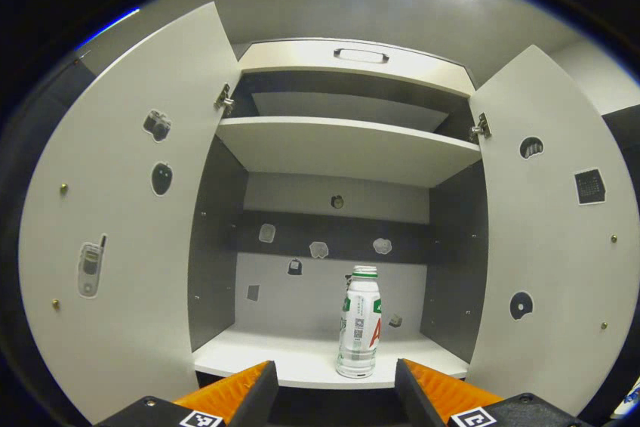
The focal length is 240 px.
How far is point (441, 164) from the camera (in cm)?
44.6
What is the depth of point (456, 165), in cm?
43.5
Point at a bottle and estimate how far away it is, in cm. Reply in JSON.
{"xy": [361, 303], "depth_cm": 33.9}
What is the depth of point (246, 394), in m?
0.100
